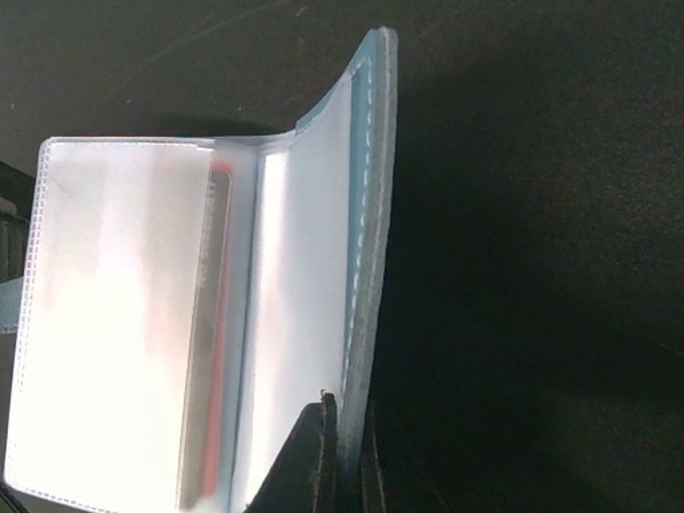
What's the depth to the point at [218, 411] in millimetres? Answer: roughly 127 mm
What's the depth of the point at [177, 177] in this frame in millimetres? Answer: roughly 130 mm
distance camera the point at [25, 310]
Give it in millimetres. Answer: roughly 136 mm
